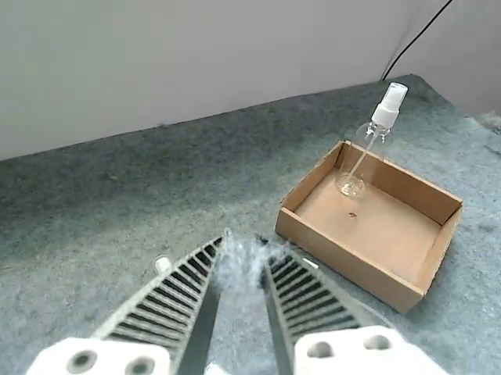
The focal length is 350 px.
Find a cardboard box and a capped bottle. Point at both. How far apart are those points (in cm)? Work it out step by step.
Cardboard box: pixel (344, 266), depth ≈ 34.8 cm
Capped bottle: pixel (376, 129), depth ≈ 37.3 cm
Offset across the image ≈ 14.5 cm
Depth offset = 37.3 - 34.8 = 2.5 cm
Total distance = √(offset across the image² + depth offset²) = √(14.5² + 2.5²) = 14.7 cm
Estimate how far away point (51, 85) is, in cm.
38.1
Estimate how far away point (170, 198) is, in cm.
40.2
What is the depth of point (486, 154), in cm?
53.0
